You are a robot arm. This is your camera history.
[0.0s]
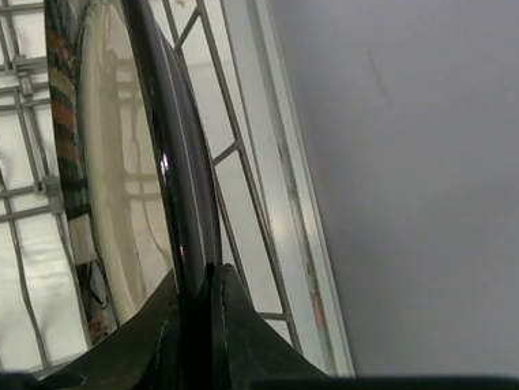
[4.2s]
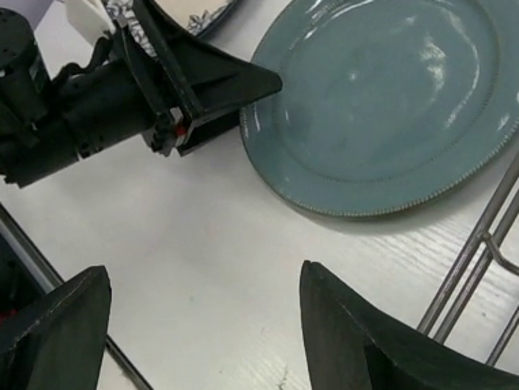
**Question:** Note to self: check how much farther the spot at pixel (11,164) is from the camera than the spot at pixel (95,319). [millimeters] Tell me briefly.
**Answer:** 219 mm behind.

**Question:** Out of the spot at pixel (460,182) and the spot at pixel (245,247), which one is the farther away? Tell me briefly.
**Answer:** The spot at pixel (245,247), by depth.

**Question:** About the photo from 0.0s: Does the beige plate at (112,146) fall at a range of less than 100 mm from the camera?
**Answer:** no

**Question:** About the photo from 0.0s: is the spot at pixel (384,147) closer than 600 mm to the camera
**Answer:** yes

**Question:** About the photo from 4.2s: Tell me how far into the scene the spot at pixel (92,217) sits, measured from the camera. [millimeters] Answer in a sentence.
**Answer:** I'd estimate 523 mm.

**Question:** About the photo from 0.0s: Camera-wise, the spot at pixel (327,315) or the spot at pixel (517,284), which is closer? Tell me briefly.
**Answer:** The spot at pixel (517,284), it seems.

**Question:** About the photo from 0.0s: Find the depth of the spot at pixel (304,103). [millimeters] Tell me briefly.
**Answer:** Roughly 449 mm from the viewpoint.

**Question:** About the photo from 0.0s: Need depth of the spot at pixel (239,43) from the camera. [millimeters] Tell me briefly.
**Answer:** 441 mm or so.

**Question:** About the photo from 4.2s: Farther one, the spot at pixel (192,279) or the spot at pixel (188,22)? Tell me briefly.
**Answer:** The spot at pixel (188,22), I'd say.

